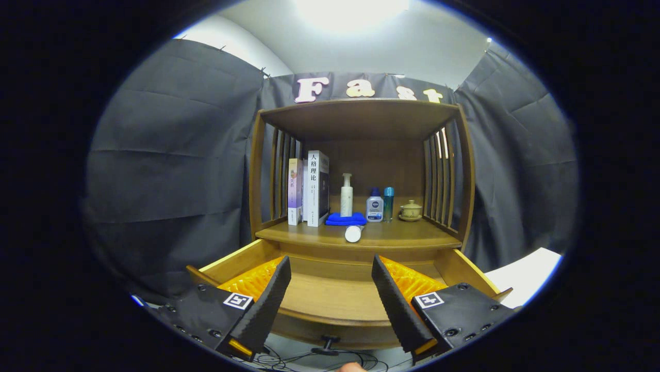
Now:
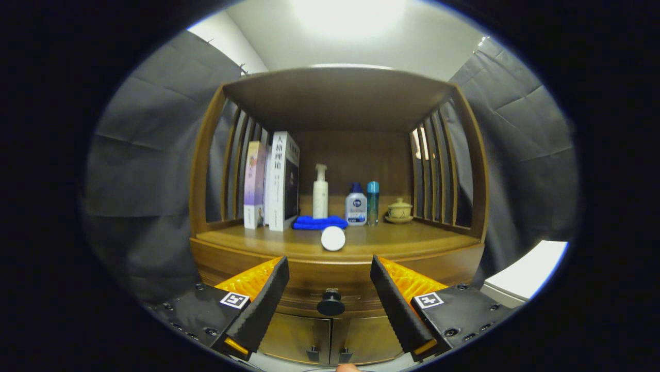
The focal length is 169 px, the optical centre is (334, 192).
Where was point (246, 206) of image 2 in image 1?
[290, 209]
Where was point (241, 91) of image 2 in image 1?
[276, 116]
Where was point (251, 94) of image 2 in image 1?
[286, 118]
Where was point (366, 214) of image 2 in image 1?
[382, 213]
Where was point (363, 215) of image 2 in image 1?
[380, 214]
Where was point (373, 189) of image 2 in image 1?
[389, 193]
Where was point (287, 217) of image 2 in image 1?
[321, 215]
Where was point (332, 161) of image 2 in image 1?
[356, 167]
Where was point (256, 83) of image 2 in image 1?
[289, 112]
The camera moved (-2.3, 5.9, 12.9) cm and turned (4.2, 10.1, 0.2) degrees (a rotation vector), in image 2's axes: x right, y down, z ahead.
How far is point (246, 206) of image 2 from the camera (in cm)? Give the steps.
In image 1: (290, 209)
Lens distortion: too large to triangulate
Estimated depth ≈ 36.8 cm
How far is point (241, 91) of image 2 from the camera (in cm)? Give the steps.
In image 1: (276, 116)
Lens distortion: too large to triangulate
Estimated depth ≈ 29.7 cm
